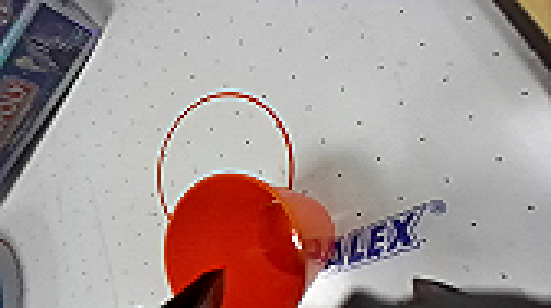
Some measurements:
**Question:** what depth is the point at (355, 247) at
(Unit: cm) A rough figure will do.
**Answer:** around 18 centimetres

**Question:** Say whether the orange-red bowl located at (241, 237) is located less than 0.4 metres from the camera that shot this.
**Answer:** yep

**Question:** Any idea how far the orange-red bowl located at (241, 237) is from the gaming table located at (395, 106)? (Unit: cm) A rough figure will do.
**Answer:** around 12 centimetres

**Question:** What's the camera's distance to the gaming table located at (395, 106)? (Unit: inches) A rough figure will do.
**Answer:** around 7 inches

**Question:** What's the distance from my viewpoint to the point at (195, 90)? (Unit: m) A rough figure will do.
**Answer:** around 0.25 metres

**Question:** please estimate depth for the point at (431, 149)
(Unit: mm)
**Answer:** around 164 millimetres

